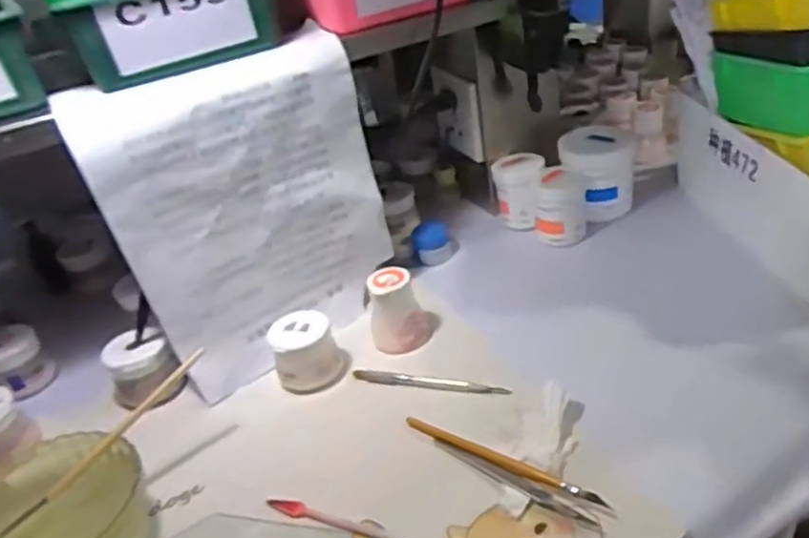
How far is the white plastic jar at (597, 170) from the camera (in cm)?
74.0
